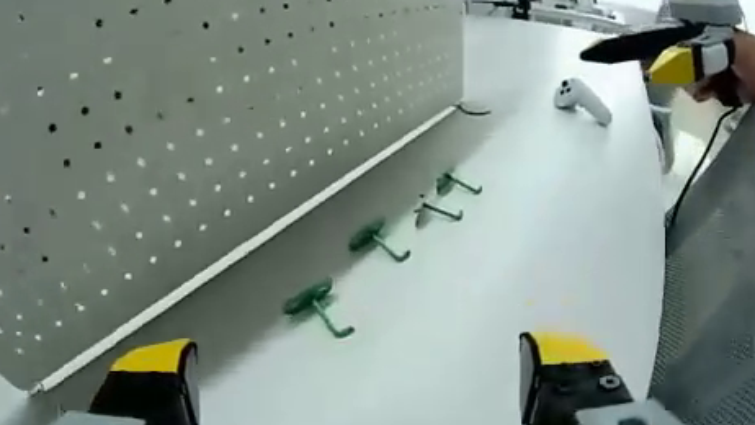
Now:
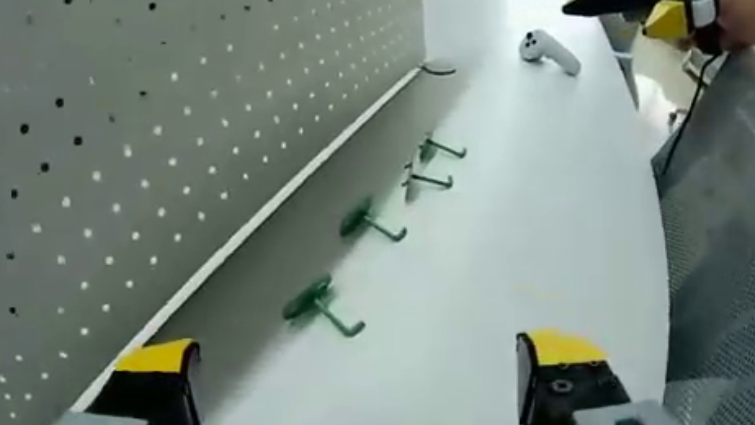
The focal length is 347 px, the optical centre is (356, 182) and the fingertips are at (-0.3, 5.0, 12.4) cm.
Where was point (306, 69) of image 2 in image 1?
[340, 96]
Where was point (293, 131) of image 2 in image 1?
[321, 151]
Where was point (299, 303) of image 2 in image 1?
[299, 301]
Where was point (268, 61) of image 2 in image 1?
[305, 85]
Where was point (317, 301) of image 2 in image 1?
[315, 303]
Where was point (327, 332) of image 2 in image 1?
[320, 332]
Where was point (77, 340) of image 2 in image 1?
[96, 298]
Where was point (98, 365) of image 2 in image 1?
[112, 323]
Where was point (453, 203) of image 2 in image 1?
[462, 234]
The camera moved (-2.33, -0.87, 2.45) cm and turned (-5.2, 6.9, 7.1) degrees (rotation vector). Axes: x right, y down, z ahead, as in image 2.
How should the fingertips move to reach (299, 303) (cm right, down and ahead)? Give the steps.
Match in image 1: (299, 301)
Lens distortion: small
Corrected for the turn = (299, 301) rotated by (5.2, -6.9, -7.1) degrees = (271, 278)
Disparity in x = 271 - 299 = -28 px
Pixels from centre = 271 - 356 = -85 px
Depth = (focal length * move right - pixels from centre * move ahead) / disparity = (347 * (-2.33) - (-85) * 2.45) / (-28) = (-808.51 - (-208.25)) / (-28) = -600.26 / (-28) = 21.4 cm
Right of the camera ~ -3.7 cm
Down from the camera ~ 7.9 cm
From the fingertips = (right, down, depth) - fingertips = (-3.7, 7.9, 21.4) - (-0.3, 5.0, 12.4) = (-3.4, 2.9, 9.0) cm
If I closed now, would that point be between the fingertips? no
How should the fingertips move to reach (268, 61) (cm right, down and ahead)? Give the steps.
Match in image 1: (305, 85)
Lens distortion: too large to triangulate
Depth ~ 26.8 cm
Right of the camera ~ -7.2 cm
Down from the camera ~ -10.0 cm
From the fingertips = (right, down, depth) - fingertips = (-7.2, -10.0, 26.8) - (-0.3, 5.0, 12.4) = (-6.9, -15.0, 14.4) cm
If I closed now, would that point be between the fingertips? no
